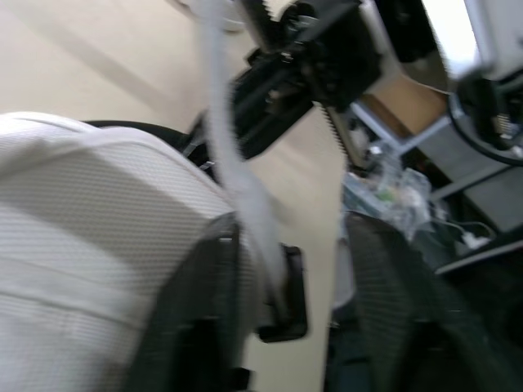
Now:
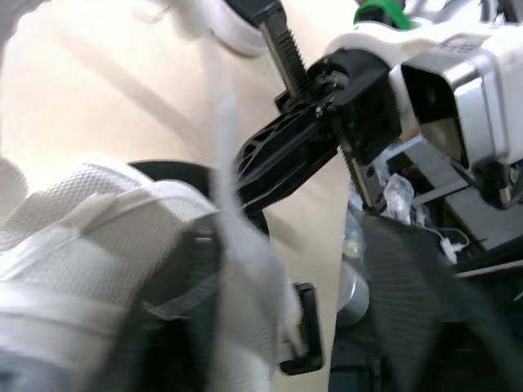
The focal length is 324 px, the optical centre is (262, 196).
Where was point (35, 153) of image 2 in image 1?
out of view
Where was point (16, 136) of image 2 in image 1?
out of view
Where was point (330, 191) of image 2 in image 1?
[323, 165]
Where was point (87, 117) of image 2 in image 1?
[42, 84]
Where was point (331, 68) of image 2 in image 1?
[300, 11]
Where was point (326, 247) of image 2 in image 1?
[319, 221]
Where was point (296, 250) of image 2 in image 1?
[283, 223]
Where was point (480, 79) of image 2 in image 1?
out of view
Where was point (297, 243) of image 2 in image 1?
[285, 216]
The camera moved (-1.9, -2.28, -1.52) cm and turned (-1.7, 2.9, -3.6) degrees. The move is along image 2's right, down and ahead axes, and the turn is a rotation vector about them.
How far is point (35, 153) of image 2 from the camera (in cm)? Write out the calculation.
In image 1: out of view, so can't triangulate
Depth ≈ 12.8 cm
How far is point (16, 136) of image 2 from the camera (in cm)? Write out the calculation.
In image 1: out of view, so can't triangulate
Depth ≈ 12.6 cm
